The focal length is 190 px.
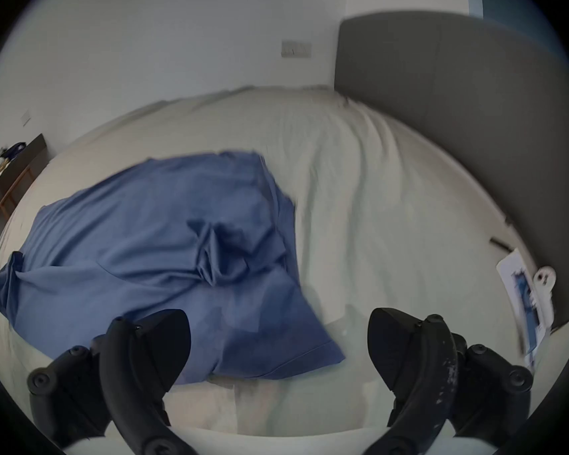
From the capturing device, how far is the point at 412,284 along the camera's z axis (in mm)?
172

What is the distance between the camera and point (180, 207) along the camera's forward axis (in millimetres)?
218

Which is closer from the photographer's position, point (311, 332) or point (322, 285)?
point (311, 332)

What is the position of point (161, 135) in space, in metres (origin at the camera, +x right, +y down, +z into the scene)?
(-0.357, -0.267, 0.430)

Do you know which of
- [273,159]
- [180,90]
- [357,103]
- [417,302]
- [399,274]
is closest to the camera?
[417,302]

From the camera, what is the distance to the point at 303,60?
2.665 feet

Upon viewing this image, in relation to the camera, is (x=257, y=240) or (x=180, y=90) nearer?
(x=257, y=240)

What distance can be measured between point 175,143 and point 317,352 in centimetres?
49.5

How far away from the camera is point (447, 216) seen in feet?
0.789

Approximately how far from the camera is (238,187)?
9.58 inches

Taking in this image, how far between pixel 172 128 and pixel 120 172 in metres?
0.259

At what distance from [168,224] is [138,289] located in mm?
85

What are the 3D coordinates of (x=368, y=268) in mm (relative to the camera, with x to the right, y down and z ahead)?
(90, 44, 186)

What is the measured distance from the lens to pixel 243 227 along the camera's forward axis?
0.659 ft

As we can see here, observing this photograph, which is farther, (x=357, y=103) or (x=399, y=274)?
(x=357, y=103)

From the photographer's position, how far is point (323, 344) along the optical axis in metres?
0.144

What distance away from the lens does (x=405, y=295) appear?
0.164m

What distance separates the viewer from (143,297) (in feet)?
0.575

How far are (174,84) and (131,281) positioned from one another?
1.153m

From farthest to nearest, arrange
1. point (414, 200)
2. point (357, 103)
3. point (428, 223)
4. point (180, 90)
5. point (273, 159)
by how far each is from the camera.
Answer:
point (180, 90) → point (357, 103) → point (273, 159) → point (414, 200) → point (428, 223)

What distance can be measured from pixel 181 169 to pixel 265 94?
2.362ft

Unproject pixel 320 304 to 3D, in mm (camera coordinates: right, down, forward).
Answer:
(33, 71, 163)

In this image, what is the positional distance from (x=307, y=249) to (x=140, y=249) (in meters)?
0.193
